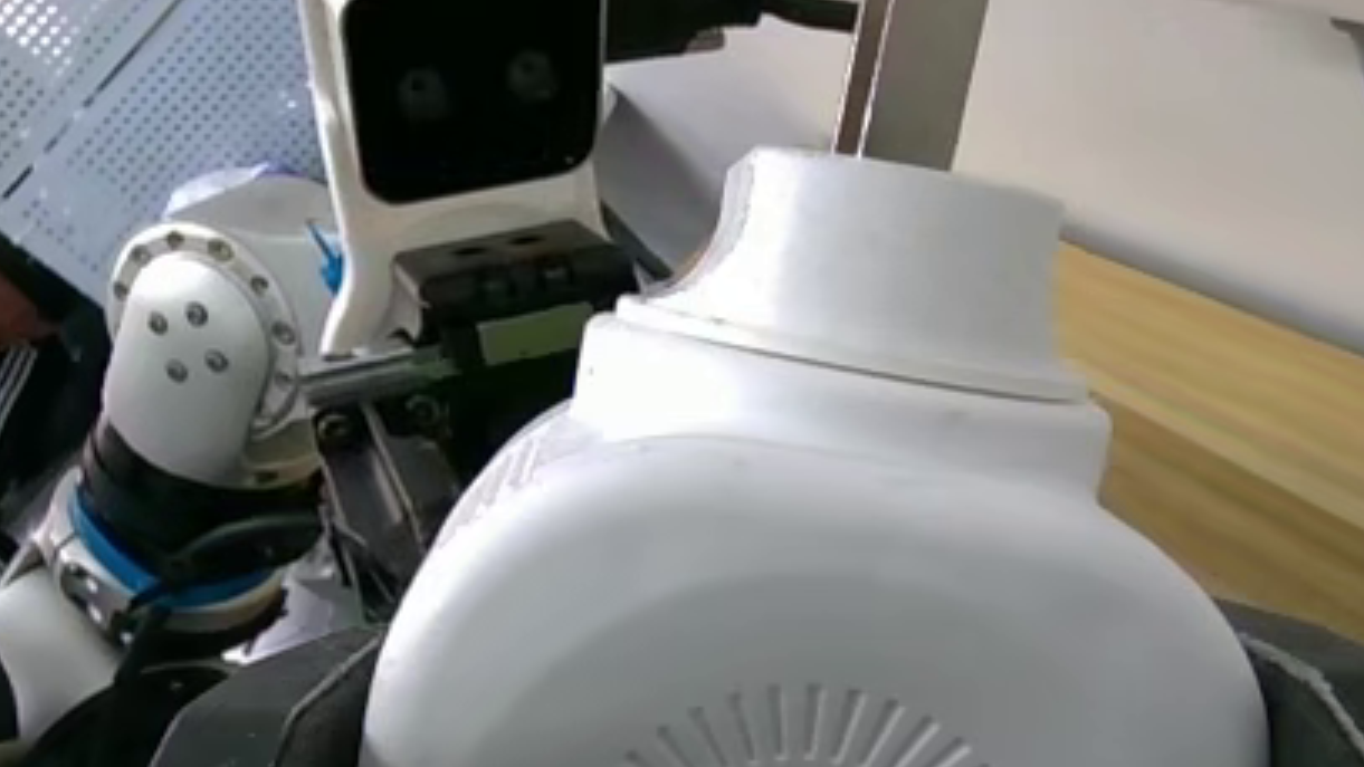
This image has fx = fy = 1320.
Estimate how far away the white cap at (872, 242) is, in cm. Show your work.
Physical size ≈ 1.3 cm
Edge pixels: (850, 365), (887, 164)
Size in pixels = √((887 - 850)² + (365 - 164)²) = 204 px
Depth = focal length · physical size / size in pixels = 1320 · 1.3 / 204 = 8.4 cm
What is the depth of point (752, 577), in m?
0.075
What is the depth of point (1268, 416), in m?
0.460
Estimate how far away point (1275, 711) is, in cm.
8.2
